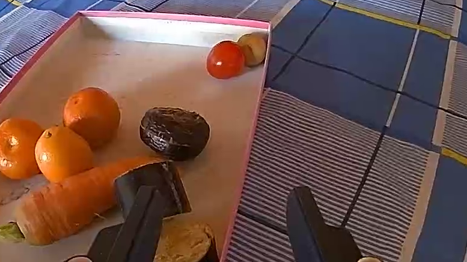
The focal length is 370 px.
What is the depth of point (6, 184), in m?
0.219
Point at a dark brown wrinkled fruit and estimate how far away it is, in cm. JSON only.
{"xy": [172, 132], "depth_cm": 21.7}
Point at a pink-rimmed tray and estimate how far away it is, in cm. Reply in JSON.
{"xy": [146, 59], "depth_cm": 31.9}
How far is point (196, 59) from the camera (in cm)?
31.4
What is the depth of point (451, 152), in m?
0.229
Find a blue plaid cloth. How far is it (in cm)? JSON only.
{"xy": [449, 123], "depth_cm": 25.0}
